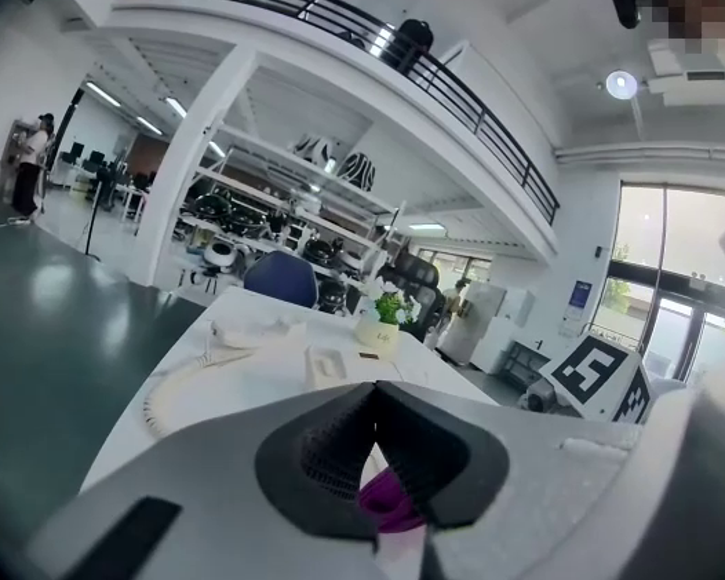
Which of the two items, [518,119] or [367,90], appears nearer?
[367,90]

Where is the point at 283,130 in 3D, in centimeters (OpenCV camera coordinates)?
(-143.3, -278.4, 296.9)

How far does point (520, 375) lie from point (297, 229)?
654.3 centimetres

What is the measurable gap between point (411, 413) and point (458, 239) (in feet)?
17.788

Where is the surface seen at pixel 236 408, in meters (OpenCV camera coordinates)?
(-0.155, 0.146, 0.219)

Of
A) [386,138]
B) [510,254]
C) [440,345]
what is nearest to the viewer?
[386,138]

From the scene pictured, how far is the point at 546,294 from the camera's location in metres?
2.952

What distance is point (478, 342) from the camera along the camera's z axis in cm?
353.2

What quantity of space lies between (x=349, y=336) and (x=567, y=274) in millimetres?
4165

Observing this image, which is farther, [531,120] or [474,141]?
[531,120]

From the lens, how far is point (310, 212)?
1.778 m

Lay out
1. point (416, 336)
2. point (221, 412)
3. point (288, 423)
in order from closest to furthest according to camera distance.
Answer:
point (288, 423), point (221, 412), point (416, 336)

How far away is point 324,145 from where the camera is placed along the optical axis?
171.8cm

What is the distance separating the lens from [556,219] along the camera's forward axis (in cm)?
300.1

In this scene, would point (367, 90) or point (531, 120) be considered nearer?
point (367, 90)

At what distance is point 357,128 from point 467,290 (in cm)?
366.4

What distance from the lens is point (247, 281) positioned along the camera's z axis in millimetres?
1079

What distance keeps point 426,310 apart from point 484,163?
195.4 cm

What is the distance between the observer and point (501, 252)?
382.3cm

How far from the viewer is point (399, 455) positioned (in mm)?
87

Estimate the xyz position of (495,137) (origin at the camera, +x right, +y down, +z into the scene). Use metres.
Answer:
(1.878, -2.164, 2.186)

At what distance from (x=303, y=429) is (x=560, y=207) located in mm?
5154

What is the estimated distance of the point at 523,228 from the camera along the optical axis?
2.479 metres
